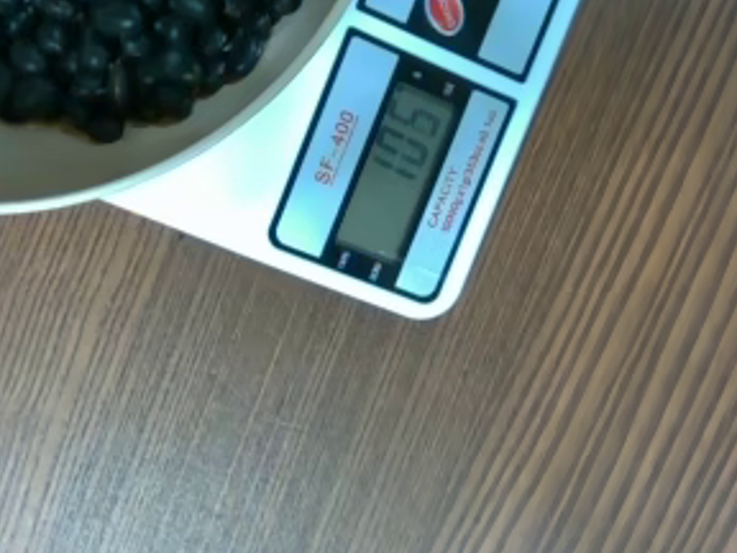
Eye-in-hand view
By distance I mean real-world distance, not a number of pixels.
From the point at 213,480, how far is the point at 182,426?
Around 2.1 cm.
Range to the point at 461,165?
Around 25.4 cm.
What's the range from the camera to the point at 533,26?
Around 25.0 cm.
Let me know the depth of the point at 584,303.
Around 27.7 cm.
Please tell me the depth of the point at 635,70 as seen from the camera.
Around 26.7 cm.
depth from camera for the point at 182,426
Around 27.6 cm.
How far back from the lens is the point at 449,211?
Around 25.6 cm.
